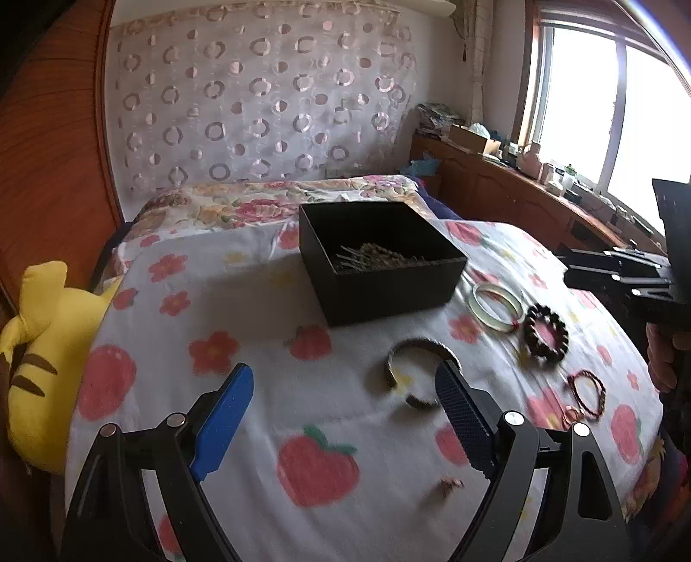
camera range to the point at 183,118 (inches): 50.7
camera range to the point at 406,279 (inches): 8.2
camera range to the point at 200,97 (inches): 48.8
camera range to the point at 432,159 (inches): 68.5
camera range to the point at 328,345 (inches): 8.2
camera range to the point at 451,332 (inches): 9.0
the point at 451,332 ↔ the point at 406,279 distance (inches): 2.7
